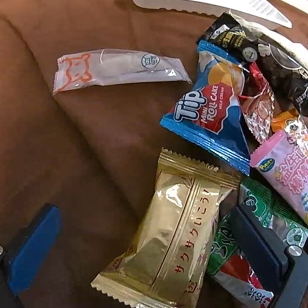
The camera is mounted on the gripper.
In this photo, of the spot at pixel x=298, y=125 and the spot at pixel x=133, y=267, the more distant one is the spot at pixel x=298, y=125.
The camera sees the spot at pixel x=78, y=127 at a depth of 11.3 cm.
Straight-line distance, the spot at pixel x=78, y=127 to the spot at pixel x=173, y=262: 8.9 cm.
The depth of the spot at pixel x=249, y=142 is 12.6 cm.
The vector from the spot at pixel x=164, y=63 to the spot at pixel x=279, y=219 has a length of 13.5 cm.
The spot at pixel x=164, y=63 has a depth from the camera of 14.5 cm.
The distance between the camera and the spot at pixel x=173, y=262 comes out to 8.3 cm.
